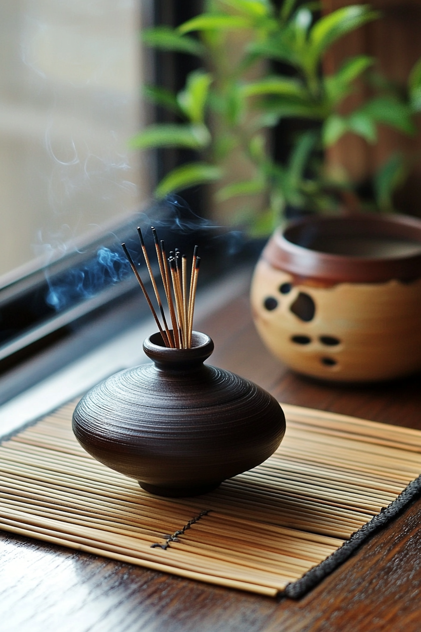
The brown glazed pot rim at column 178, row 354 sits 61.8 centimeters from the camera.
Going straight from the brown glazed pot rim at column 178, row 354 to the incense holder at column 178, row 421 covers 3.6 centimeters.
The range from the camera to the incense stick at column 155, row 287 is 63.5 centimeters.
